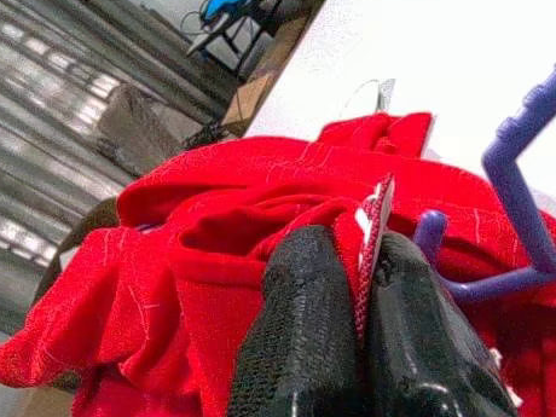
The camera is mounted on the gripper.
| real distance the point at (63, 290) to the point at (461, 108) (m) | 0.278 |
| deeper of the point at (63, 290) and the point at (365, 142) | point at (365, 142) |
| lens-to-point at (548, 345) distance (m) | 0.169 |
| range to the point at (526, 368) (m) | 0.173 |
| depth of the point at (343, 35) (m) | 0.602 |
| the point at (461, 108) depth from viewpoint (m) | 0.328 |
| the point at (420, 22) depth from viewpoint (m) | 0.446 |
